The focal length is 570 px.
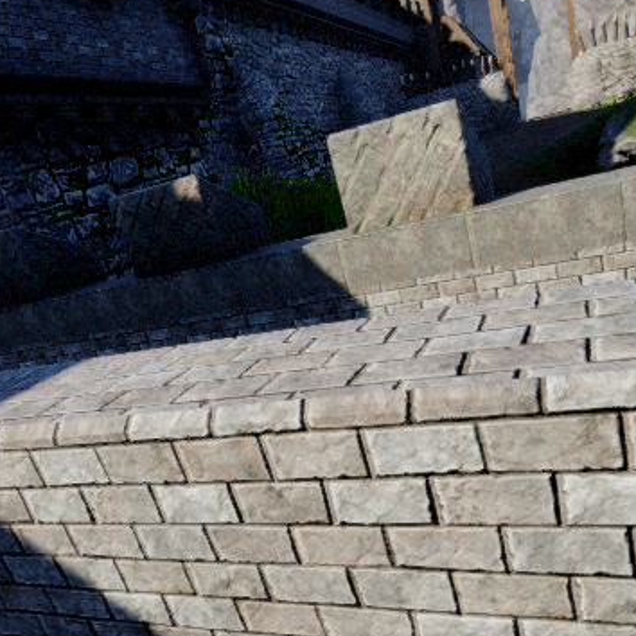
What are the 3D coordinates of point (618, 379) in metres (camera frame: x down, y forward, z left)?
(0.17, 1.45, -0.80)

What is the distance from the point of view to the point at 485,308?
235cm

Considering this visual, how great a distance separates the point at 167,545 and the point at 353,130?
4.59 meters

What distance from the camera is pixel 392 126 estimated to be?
569cm

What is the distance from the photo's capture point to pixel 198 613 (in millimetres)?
2434

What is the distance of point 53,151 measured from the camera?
11354 millimetres

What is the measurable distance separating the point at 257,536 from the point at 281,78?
86.2 ft

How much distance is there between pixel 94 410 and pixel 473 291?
4021 mm

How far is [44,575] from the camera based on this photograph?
279cm

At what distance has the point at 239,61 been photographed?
22811mm

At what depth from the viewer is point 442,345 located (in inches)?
80.4

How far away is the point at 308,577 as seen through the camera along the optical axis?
2104 millimetres

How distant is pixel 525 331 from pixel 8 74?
10.7 meters

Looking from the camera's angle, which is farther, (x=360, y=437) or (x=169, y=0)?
(x=169, y=0)

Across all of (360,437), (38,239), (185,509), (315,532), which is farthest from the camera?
(38,239)

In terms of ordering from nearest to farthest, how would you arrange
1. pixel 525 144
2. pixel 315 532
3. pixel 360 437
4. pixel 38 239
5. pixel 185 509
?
pixel 360 437, pixel 315 532, pixel 185 509, pixel 38 239, pixel 525 144

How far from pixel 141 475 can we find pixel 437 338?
127 cm

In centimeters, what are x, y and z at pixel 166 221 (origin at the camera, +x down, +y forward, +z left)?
(-109, 711, 175)

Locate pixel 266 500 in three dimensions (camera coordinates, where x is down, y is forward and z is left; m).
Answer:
(0.67, 2.06, 0.18)

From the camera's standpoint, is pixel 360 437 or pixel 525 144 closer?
pixel 360 437

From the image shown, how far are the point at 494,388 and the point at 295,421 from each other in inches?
26.1

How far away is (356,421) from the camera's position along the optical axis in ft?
5.88

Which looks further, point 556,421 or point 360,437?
point 360,437
